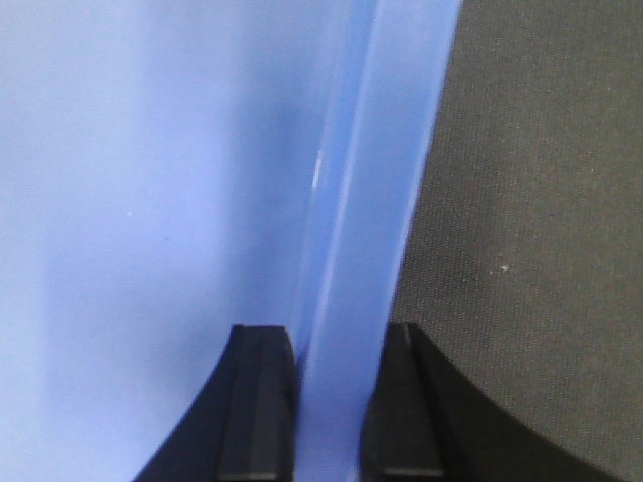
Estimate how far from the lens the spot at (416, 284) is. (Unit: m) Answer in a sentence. Judging by eye, the spot at (416, 284) is 0.275 m from the camera.
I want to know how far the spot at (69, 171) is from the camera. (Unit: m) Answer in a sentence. The image puts the spot at (69, 171) at a depth of 0.150 m.
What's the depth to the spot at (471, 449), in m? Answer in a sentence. From the lens, the spot at (471, 449) is about 0.066 m away.
